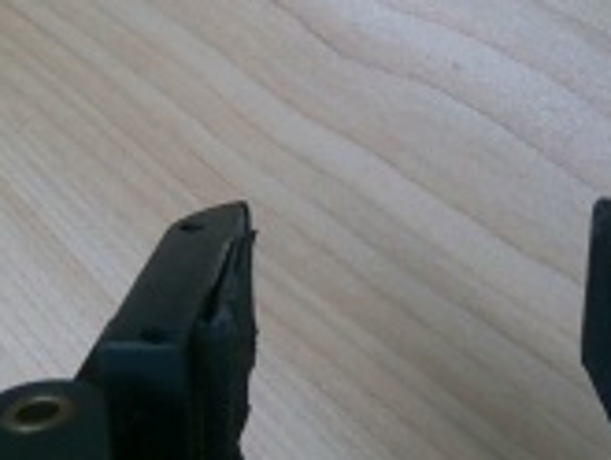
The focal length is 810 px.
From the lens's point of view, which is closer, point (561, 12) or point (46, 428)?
point (46, 428)

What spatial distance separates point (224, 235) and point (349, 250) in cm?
6.8

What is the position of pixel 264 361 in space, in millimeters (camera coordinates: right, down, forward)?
(-7, 25, 155)

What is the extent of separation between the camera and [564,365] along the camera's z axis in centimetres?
14.2

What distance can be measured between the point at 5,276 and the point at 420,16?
10.3 cm

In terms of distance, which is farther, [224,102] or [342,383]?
[224,102]

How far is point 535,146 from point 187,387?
10.4cm

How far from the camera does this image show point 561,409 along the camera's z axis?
14.0cm

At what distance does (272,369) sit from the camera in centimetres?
15.5

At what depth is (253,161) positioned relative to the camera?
16.8 cm

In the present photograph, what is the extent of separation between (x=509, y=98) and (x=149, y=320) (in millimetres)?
106

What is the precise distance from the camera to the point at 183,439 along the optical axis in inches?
2.83

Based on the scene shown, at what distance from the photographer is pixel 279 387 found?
0.153 metres

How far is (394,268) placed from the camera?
15.5 cm

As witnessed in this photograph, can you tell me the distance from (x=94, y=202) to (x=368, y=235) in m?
0.060

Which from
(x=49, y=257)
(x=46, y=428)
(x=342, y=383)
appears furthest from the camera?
(x=49, y=257)

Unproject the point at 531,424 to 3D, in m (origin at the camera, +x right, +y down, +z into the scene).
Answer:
(0.040, 0.034, 0.140)

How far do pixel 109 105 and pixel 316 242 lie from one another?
2.30 inches

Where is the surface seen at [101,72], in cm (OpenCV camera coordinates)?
(-4.6, -3.6, 18.4)

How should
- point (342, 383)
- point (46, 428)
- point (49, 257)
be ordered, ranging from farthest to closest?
point (49, 257), point (342, 383), point (46, 428)

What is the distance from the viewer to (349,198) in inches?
6.33

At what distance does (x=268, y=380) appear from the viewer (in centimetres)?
15.4
